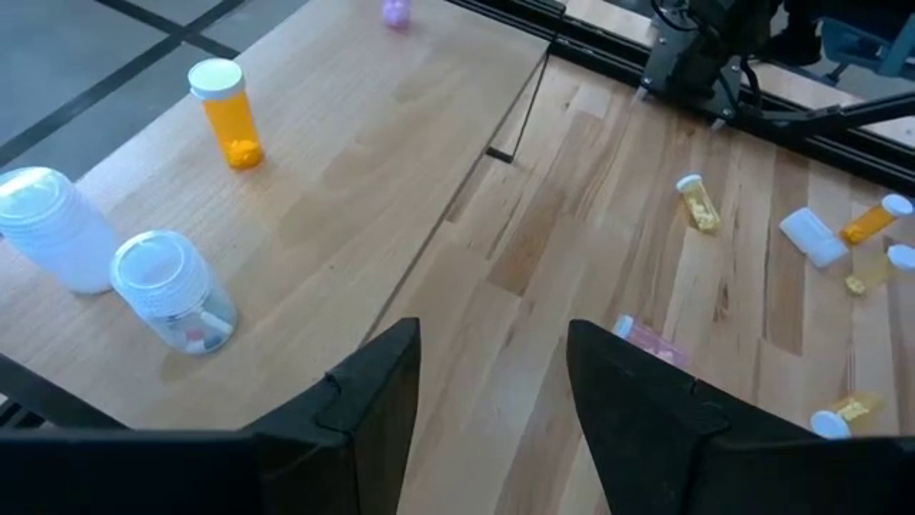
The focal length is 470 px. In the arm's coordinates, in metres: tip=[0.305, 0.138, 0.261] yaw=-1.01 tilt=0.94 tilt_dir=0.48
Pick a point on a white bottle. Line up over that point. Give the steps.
White bottle: pixel (55, 228)
Going straight down, the gripper lands at: (430, 496)
Gap right in the picture ≈ -0.176 m
Gap up in the picture ≈ 0.074 m
Picture right, in the arm's axes = (cos(yaw), sin(yaw)) = (cos(-1.01), sin(-1.01)) = (0.532, -0.847)
Picture up, in the arm's axes = (-sin(yaw), cos(yaw)) = (0.847, 0.532)
Move = gap right · picture right + gap up · picture up = -0.176 · (0.532, -0.847) + 0.074 · (0.847, 0.532) = (-0.031, 0.188) m
New position = tip + move = (0.305, 0.138) + (-0.031, 0.188) = (0.274, 0.326) m
Length of the move = √((-0.031)² + 0.188²) = 0.191 m
Lined up already (within 0.02 m)? 0.191 ≥ 0.02, so no
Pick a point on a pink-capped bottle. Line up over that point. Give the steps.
Pink-capped bottle: pixel (395, 22)
Going straight down, the gripper lands at: (430, 496)
Gap right in the picture ≈ -0.053 m
Gap up in the picture ≈ 0.332 m
Picture right, in the arm's axes = (cos(yaw), sin(yaw)) = (cos(-1.01), sin(-1.01)) = (0.532, -0.847)
Picture up, in the arm's axes = (-sin(yaw), cos(yaw)) = (0.847, 0.532)
Move = gap right · picture right + gap up · picture up = -0.053 · (0.532, -0.847) + 0.332 · (0.847, 0.532) = (0.253, 0.222) m
New position = tip + move = (0.305, 0.138) + (0.253, 0.222) = (0.558, 0.360) m
Length of the move = √(0.253² + 0.222²) = 0.337 m
Lined up already (within 0.02 m)? 0.337 ≥ 0.02, so no
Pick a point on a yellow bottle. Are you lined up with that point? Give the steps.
Yellow bottle: pixel (215, 76)
Going straight down, the gripper lands at: (430, 496)
Gap right in the picture ≈ -0.134 m
Gap up in the picture ≈ 0.169 m
Picture right, in the arm's axes = (cos(yaw), sin(yaw)) = (cos(-1.01), sin(-1.01)) = (0.532, -0.847)
Picture up, in the arm's axes = (-sin(yaw), cos(yaw)) = (0.847, 0.532)
Move = gap right · picture right + gap up · picture up = -0.134 · (0.532, -0.847) + 0.169 · (0.847, 0.532) = (0.072, 0.203) m
New position = tip + move = (0.305, 0.138) + (0.072, 0.203) = (0.377, 0.341) m
Length of the move = √(0.072² + 0.203²) = 0.215 m
Lined up (within 0.02 m)? 0.215 ≥ 0.02, so no
